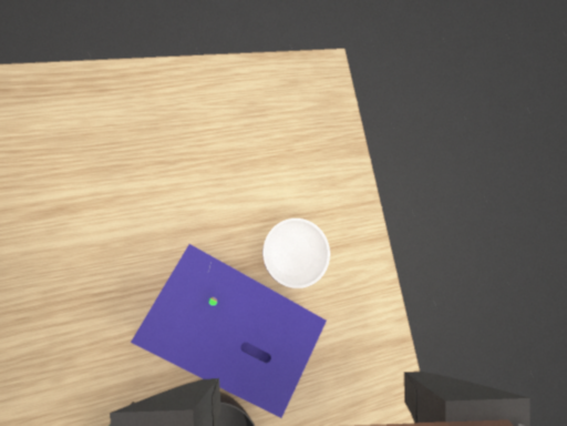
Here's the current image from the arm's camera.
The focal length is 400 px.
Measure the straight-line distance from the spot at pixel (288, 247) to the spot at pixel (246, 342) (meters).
0.129
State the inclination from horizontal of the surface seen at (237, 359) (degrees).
0
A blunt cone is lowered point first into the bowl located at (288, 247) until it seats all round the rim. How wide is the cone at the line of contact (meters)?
0.076
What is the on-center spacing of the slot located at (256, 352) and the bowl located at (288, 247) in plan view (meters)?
0.117
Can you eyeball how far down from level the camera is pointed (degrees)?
72
